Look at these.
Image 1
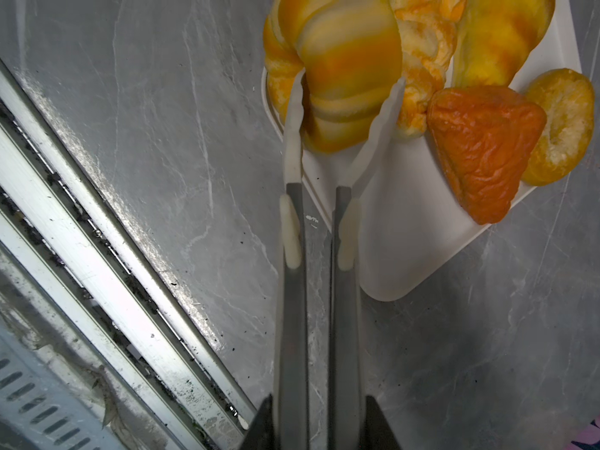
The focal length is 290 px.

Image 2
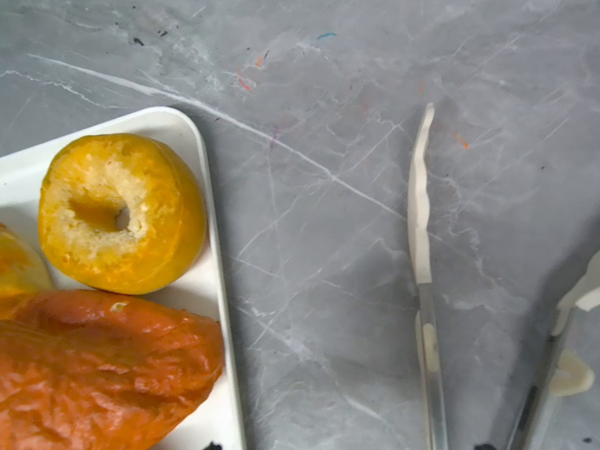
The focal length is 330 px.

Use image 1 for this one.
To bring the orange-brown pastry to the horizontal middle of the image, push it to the left.
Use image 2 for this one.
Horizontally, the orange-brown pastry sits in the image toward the left.
